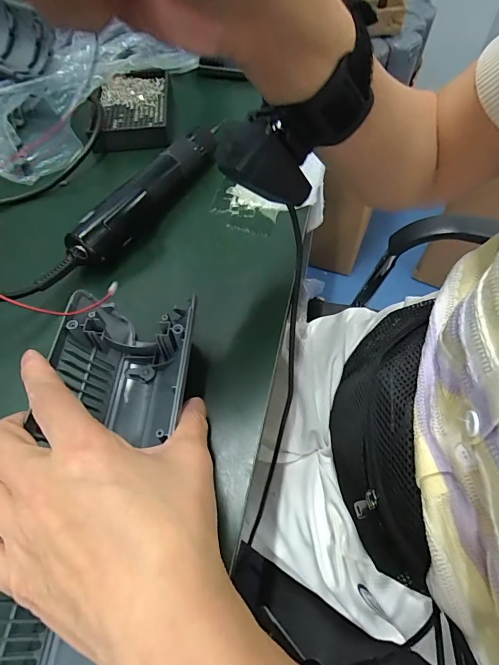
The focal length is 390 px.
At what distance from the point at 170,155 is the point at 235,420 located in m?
0.269

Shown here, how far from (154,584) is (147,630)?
0.013 meters

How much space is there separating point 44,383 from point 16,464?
4.3 cm

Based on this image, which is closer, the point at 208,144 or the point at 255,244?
the point at 255,244

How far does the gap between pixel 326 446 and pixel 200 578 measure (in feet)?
0.967

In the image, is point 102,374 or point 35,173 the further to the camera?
point 35,173

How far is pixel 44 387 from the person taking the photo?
7.89 inches

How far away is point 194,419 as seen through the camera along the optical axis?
0.223 metres

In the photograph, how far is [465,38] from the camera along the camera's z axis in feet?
4.411

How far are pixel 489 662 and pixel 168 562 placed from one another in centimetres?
25.8

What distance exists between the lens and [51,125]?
47.0 cm

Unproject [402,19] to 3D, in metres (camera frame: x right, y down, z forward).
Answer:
(0.312, -0.636, 0.797)

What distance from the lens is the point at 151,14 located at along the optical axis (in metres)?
0.156

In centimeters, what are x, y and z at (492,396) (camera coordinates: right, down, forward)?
(12.8, 3.4, 20.5)

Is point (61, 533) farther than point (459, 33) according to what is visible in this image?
No

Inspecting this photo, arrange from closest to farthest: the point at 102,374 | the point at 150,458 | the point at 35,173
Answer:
the point at 150,458 → the point at 102,374 → the point at 35,173

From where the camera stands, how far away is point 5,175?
418 mm

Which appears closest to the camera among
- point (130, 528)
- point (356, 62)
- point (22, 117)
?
point (130, 528)

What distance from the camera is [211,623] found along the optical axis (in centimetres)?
13.0

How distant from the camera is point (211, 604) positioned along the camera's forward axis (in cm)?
13.4

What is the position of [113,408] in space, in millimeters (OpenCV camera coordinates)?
(-96, 54, 273)

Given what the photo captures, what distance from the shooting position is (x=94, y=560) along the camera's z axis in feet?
0.482

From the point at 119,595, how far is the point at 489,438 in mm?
195
